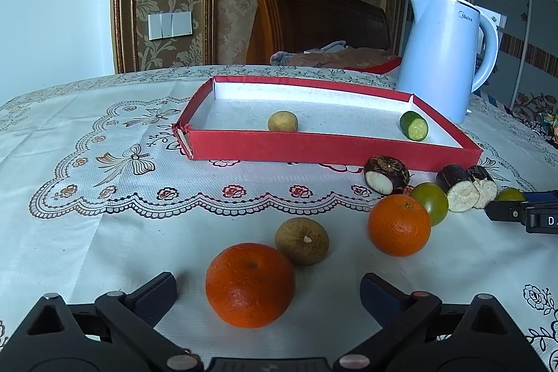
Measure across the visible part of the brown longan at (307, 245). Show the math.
True size ≈ 3.2 cm
Edges: (284, 222), (322, 260)
Apparent size = sqrt((322 - 284)^2 + (260 - 222)^2) = 54 px
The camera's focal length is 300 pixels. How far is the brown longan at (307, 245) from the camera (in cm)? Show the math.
Depth = focal length * true size / apparent size = 300 * 3.2 / 54 = 17.8 cm
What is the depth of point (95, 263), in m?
0.159
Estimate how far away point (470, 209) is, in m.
0.233
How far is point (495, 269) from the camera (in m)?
0.170
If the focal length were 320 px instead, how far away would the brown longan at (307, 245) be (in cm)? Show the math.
Depth = focal length * true size / apparent size = 320 * 3.2 / 54 = 19.0 cm
